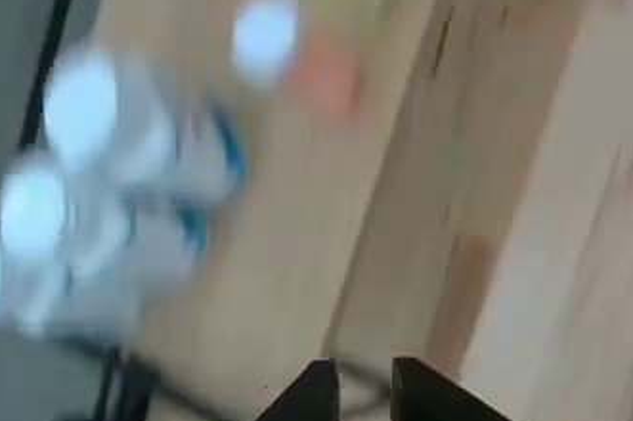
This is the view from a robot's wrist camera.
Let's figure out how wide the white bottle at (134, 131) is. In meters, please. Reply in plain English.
A gripper closing on the white bottle at (134, 131) needs an opening of about 0.046 meters.
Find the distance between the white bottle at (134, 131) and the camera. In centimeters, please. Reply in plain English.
In camera coordinates, the white bottle at (134, 131) has a depth of 23.8 centimeters.
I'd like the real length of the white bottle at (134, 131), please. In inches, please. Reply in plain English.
At its longest, the white bottle at (134, 131) measures roughly 3.6 inches.
